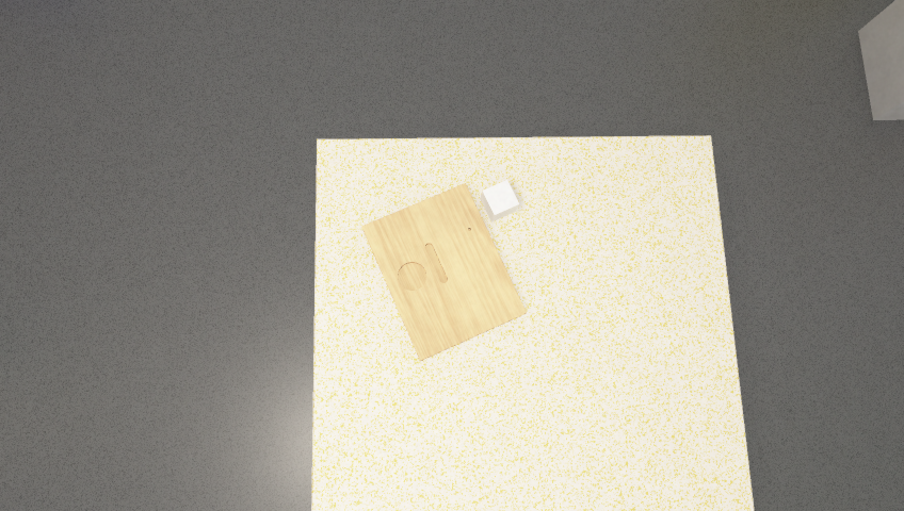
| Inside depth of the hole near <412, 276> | 0.7 cm |
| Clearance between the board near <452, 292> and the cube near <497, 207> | 1.1 cm |
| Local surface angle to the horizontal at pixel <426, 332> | 0° |
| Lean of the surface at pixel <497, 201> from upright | 90° |
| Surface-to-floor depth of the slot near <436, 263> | 0.8 cm |
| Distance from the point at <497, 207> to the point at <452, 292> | 13.1 cm |
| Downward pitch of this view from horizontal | 78° |
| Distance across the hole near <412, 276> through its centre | 3.9 cm |
